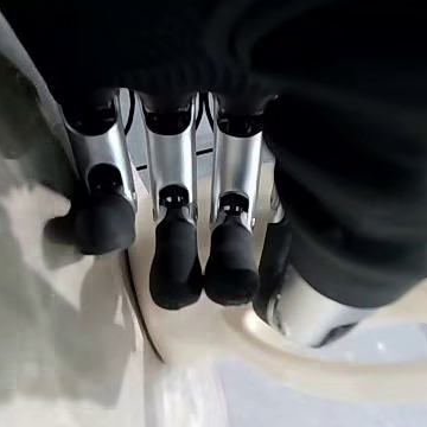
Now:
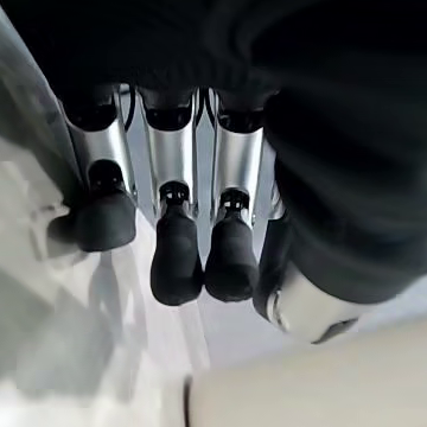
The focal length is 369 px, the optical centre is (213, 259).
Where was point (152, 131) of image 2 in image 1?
on the gripper
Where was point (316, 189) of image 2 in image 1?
on the gripper
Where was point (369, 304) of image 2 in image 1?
on the gripper
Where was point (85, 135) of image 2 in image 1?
on the gripper
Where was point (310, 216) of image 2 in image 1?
on the gripper
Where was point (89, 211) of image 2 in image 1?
on the gripper
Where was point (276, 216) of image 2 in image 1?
on the gripper
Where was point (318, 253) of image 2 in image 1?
on the gripper
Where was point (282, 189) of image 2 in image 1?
on the gripper
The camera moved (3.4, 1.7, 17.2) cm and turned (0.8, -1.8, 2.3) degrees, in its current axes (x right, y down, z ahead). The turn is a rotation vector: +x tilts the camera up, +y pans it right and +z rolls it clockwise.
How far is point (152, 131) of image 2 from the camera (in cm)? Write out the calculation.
Same point in image 1: it moves with the camera, so can't triangulate
Estimated depth ≈ 12.7 cm
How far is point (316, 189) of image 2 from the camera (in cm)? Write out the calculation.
Same point in image 1: it moves with the camera, so can't triangulate
Estimated depth ≈ 6.7 cm
